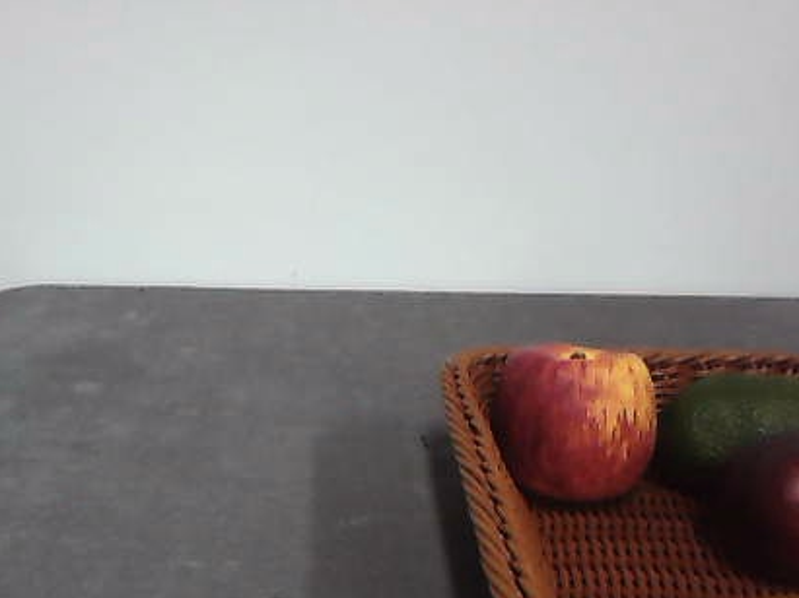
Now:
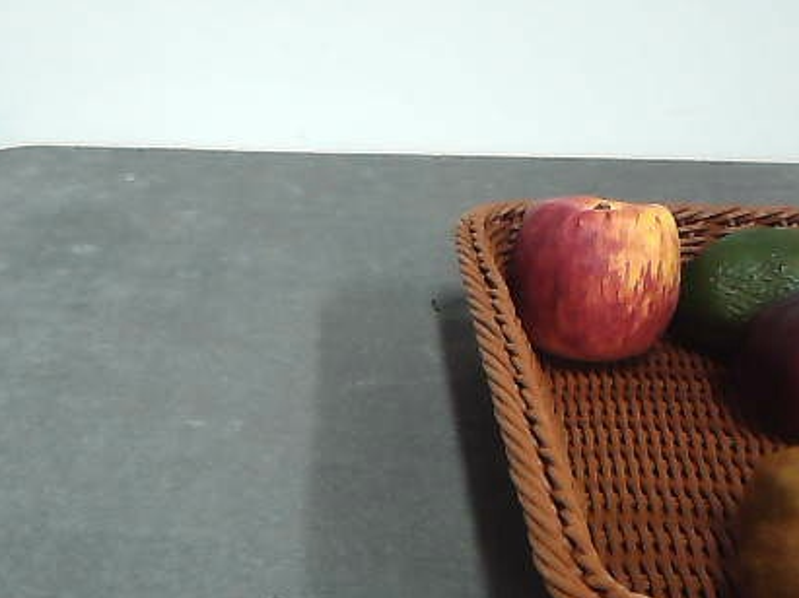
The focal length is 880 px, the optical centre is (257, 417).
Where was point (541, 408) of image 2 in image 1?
[525, 559]
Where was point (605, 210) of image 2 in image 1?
[580, 360]
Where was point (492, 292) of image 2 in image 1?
[476, 438]
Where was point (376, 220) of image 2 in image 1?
[366, 356]
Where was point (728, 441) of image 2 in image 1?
[711, 582]
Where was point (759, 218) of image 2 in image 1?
[729, 362]
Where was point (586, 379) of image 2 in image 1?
[571, 518]
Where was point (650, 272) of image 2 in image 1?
[626, 419]
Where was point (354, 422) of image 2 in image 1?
[348, 562]
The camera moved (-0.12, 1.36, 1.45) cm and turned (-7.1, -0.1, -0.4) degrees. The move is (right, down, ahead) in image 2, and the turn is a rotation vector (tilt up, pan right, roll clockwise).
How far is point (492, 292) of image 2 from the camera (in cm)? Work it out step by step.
Match in image 1: (476, 438)
Lens distortion: small
Corrected for the turn = (476, 438) rotated by (7.1, 0.1, 0.4) degrees = (479, 330)
Parallax in y = 330 - 292 = 38 px
Pixels from centre = 330 - 417 = -87 px
Depth = (focal length * move down - pixels from centre * move ahead) / parallax = (880 * 1.36 - (-87) * 1.45) / 38 = (1196.8 - (-126.15)) / 38 = 1322.95 / 38 = 34.8 cm
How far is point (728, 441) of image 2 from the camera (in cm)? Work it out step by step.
Match in image 1: (711, 582)
Lens distortion: small
Corrected for the turn = (711, 582) rotated by (7.1, 0.1, 0.4) degrees = (705, 474)
Parallax in y = 474 - 441 = 33 px
Pixels from centre = 474 - 417 = 57 px
Depth = (focal length * move down - pixels from centre * move ahead) / parallax = (880 * 1.36 - 57 * 1.45) / 33 = (1196.8 - 82.65) / 33 = 1114.15 / 33 = 33.8 cm
